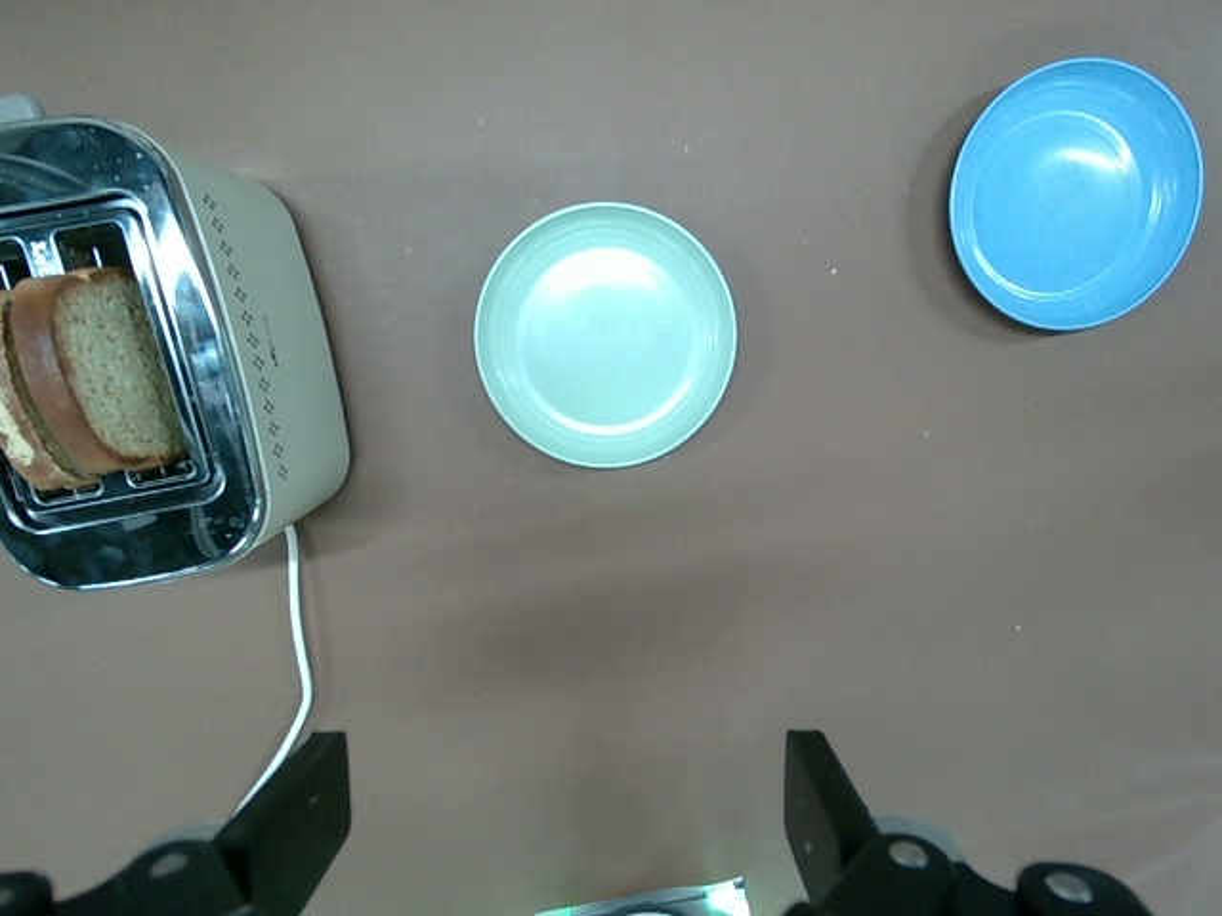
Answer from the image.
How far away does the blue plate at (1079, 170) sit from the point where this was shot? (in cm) roughly 57.1 cm
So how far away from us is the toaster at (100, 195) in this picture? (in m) roughly 0.379 m
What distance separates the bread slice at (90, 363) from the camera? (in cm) roughly 37.0 cm
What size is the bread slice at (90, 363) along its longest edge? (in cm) roughly 10.0 cm
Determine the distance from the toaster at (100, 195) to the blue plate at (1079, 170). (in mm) roughly 662 mm
